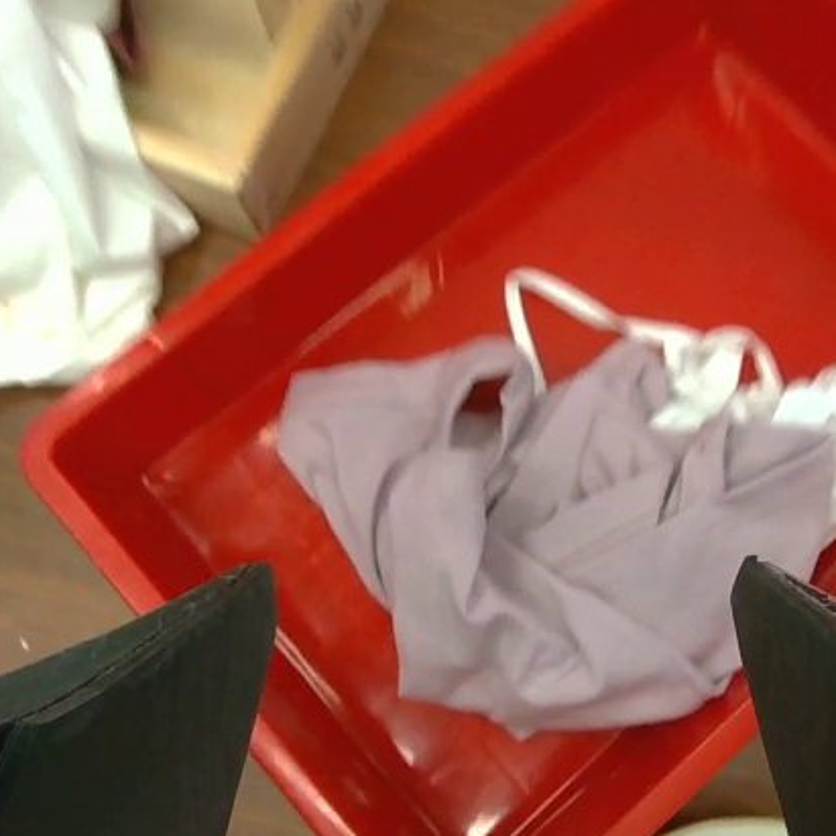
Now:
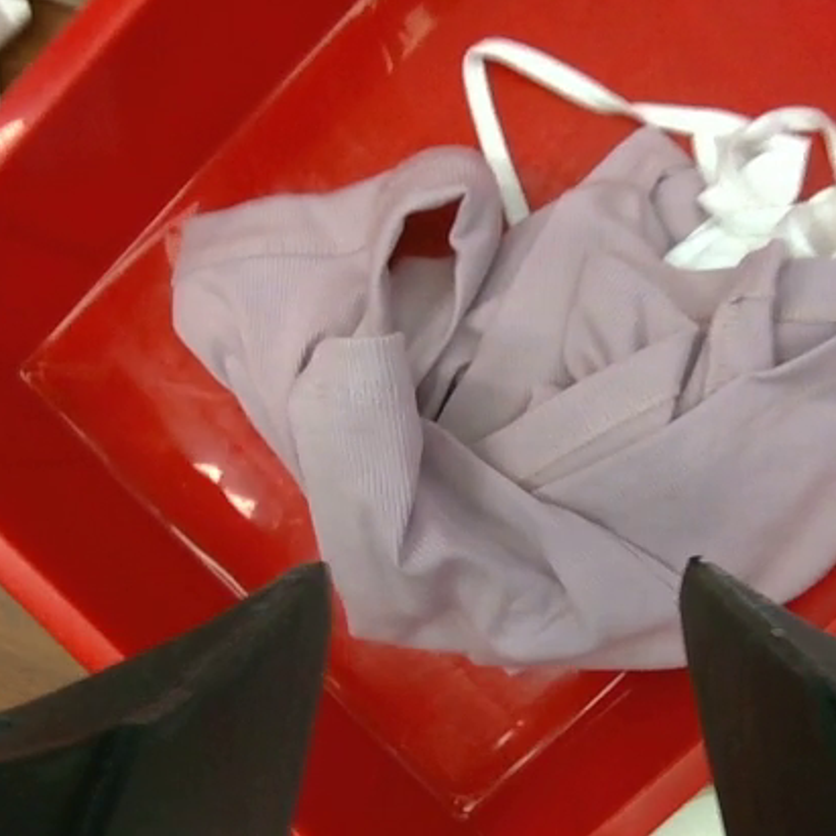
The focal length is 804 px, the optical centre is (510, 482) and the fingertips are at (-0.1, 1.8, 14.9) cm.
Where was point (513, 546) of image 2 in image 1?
[541, 615]
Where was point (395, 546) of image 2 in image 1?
[464, 599]
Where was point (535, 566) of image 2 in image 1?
[557, 630]
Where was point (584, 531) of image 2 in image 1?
[595, 603]
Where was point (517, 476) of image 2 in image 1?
[546, 562]
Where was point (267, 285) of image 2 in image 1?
[357, 424]
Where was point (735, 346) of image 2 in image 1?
[699, 477]
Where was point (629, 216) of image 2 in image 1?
[622, 393]
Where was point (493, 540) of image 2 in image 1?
[527, 608]
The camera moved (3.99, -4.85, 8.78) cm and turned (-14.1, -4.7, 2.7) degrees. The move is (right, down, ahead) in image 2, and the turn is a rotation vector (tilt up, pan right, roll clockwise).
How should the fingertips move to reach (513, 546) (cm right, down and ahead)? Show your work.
Match in image 1: (541, 615)
Lens distortion: small
Without the rotation = (541, 615) rotated by (14.1, 4.7, -2.7) degrees = (609, 413)
Disparity in y = 413 - 546 = -133 px
Pixels from centre = 413 - 482 = -69 px
Depth = (focal length * move down - pixels from centre * move ahead) / disparity = (804 * (-4.85) - (-69) * 8.78) / (-133) = (-3899.4 - (-605.82)) / (-133) = -3293.58 / (-133) = 24.8 cm
Right of the camera = (x - centre x) * depth / focal length = (513 - 510) * 24.8 / 804 = 0.1 cm
Down from the camera = (y - centre y) * depth / focal length = (546 - 482) * 24.8 / 804 = 2.0 cm
From the fingertips = (right, down, depth) - fingertips = (0.1, 2.0, 24.8) - (-0.1, 1.8, 14.9) = (0.2, 0.2, 9.9) cm
Between the fingers? no
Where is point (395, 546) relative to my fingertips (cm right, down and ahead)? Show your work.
Match in image 1: (464, 599)
Lens distortion: small
Without the rotation = (464, 599) rotated by (14.1, 4.7, -2.7) degrees = (531, 400)
Disparity in y = 400 - 546 = -146 px
Pixels from centre = 400 - 482 = -82 px
Depth = (focal length * move down - pixels from centre * move ahead) / disparity = (804 * (-4.85) - (-82) * 8.78) / (-146) = (-3899.4 - (-719.96)) / (-146) = -3179.44 / (-146) = 21.8 cm
Right of the camera = (x - centre x) * depth / focal length = (395 - 510) * 21.8 / 804 = -3.1 cm
Down from the camera = (y - centre y) * depth / focal length = (546 - 482) * 21.8 / 804 = 1.7 cm
From the fingertips = (right, down, depth) - fingertips = (-3.1, 1.7, 21.8) - (-0.1, 1.8, 14.9) = (-3.0, -0.1, 6.9) cm
Between the fingers? no
